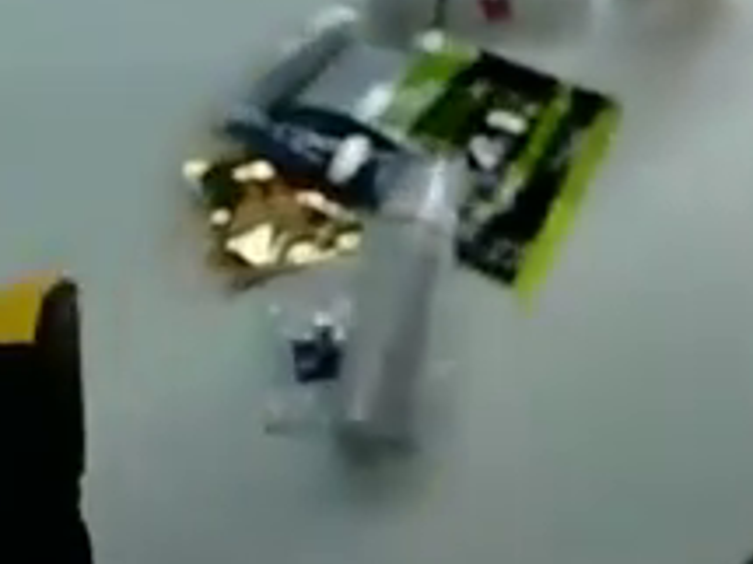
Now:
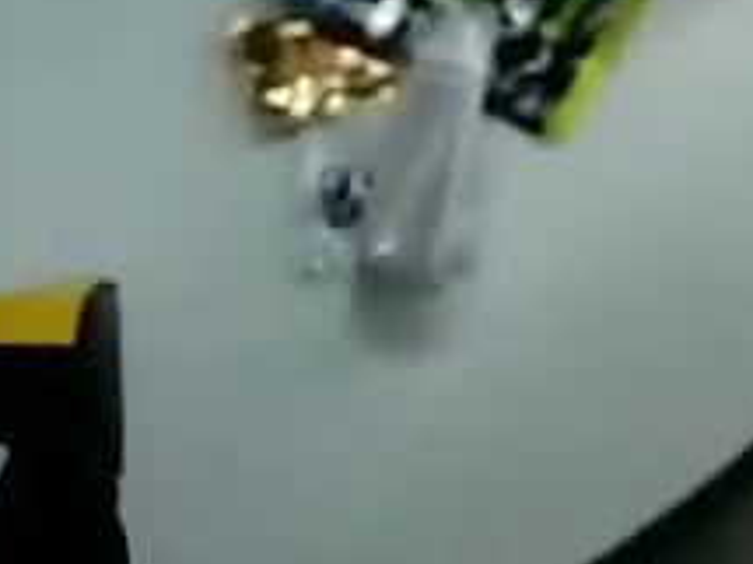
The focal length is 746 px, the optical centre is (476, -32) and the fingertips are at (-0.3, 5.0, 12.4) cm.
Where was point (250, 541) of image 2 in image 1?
out of view
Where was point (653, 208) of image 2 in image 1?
[625, 351]
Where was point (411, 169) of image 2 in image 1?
[384, 330]
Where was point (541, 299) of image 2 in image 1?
[514, 448]
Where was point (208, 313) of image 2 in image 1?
[174, 466]
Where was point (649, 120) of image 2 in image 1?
[618, 260]
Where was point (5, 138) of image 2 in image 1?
out of view
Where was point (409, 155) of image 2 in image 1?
[382, 315]
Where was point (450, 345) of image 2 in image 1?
[423, 499]
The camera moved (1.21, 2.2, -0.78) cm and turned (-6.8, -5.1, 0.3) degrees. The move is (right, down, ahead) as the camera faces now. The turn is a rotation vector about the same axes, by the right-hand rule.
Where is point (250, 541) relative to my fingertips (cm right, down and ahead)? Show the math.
In image 1: out of view, so can't triangulate
Depth by eye ≈ 16.0 cm
Right of the camera ≈ -6.5 cm
Down from the camera ≈ 16.5 cm
From the fingertips = (right, down, depth) − fingertips = (-6.5, 16.5, 16.0) − (-0.3, 5.0, 12.4) = (-6.2, 11.5, 3.6) cm
If I closed now, would that point be between the fingertips? no
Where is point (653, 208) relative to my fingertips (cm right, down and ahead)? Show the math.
In image 1: (625, 351)
Lens distortion: too large to triangulate
Depth by eye ≈ 26.1 cm
Right of the camera ≈ 6.5 cm
Down from the camera ≈ 8.9 cm
From the fingertips = (right, down, depth) − fingertips = (6.5, 8.9, 26.1) − (-0.3, 5.0, 12.4) = (6.8, 3.9, 13.7) cm
If I closed now, would that point be between the fingertips? no
